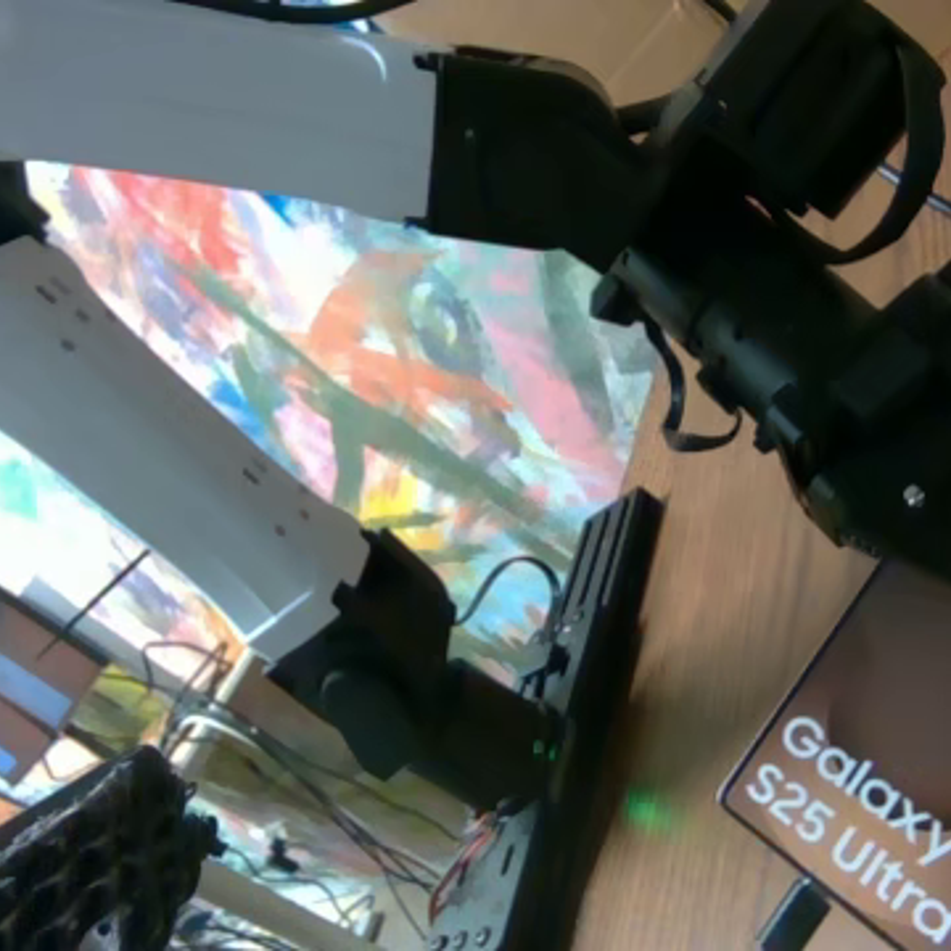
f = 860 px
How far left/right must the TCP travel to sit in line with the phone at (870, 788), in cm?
right: 8.4
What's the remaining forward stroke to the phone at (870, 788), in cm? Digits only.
11.7
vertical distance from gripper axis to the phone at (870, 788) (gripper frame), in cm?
down: 11.6
